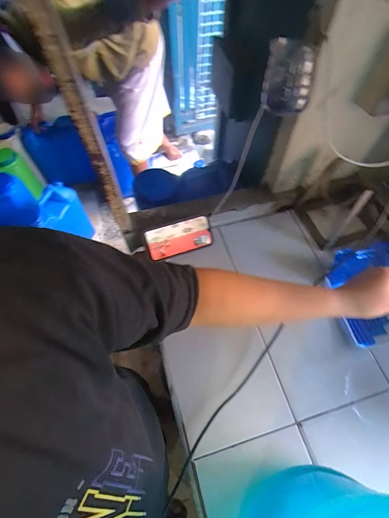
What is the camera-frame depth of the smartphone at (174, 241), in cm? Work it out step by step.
Edges: (147, 247), (210, 229)
Physical size across the view ≈ 15.4 cm
Size in the image = √((210 - 147)² + (247 - 229)²) = 66 px
Focal length ≈ 270 px
Depth = focal length × physical size / size in the image = 270 × 15.4 / 66 = 63.0 cm
